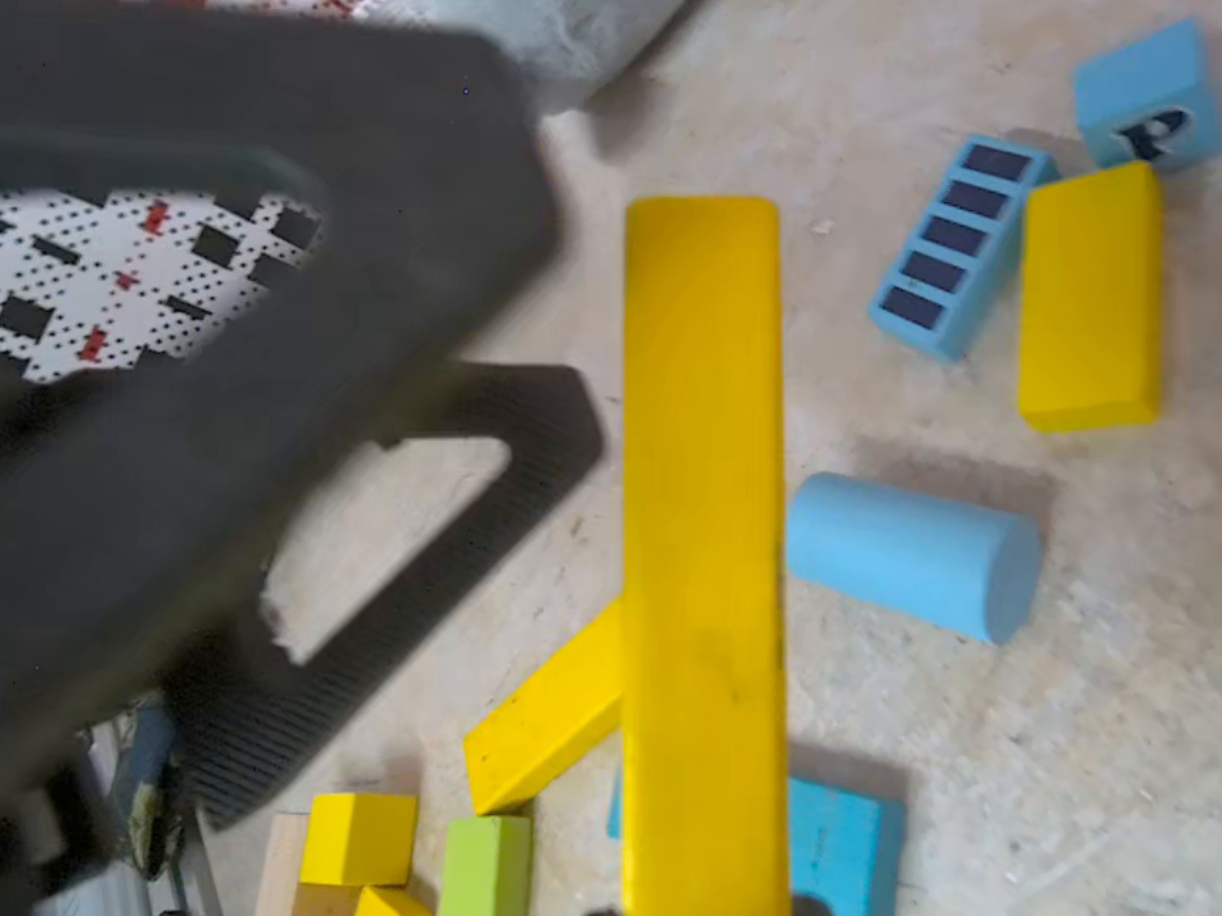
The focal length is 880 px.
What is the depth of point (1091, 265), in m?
0.219
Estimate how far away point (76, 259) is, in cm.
48.5
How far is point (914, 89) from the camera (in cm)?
29.3
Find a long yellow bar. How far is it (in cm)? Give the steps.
Location: (705, 550)
Edges: (622, 738), (785, 736)
Size in pixels = √((785 - 622)² + (738 - 736)²) = 163 px
Physical size ≈ 1.4 cm
Distance from the camera = focal length × physical size / size in pixels = 880 × 1.4 / 163 = 7.6 cm
